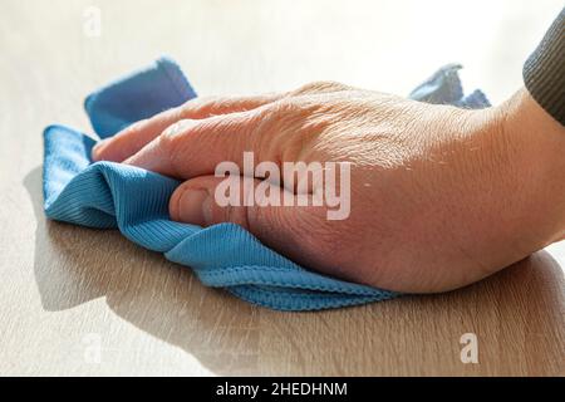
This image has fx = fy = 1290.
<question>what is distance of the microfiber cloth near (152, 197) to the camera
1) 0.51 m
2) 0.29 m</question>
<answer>1) 0.51 m</answer>
